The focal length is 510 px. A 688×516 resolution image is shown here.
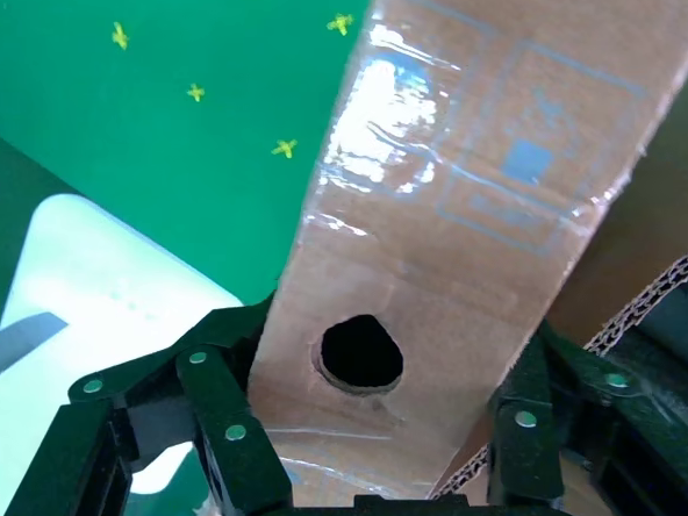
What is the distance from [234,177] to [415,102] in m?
0.321

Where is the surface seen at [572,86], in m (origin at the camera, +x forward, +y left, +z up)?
(0.084, -0.038, 0.028)

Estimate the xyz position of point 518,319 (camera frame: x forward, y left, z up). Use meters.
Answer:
(0.100, -0.035, -0.012)

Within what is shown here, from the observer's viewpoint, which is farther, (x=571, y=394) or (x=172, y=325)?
(x=172, y=325)

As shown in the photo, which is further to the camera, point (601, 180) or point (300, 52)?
point (300, 52)

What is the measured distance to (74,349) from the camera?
50.0 cm

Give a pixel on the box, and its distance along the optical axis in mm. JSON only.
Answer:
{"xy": [448, 192], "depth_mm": 93}

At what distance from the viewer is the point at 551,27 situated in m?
0.081

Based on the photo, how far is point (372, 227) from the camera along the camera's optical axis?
97 mm

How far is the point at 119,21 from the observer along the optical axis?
1.182 ft

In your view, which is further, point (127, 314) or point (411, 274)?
point (127, 314)

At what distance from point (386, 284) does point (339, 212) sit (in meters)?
0.017

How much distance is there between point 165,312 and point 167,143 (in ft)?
0.508

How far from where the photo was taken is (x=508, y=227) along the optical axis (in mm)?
94

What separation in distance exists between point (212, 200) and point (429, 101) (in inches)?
13.43

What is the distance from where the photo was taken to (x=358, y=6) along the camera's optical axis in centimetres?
31.8

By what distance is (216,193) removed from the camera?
1.320ft

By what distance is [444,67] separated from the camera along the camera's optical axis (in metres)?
0.085
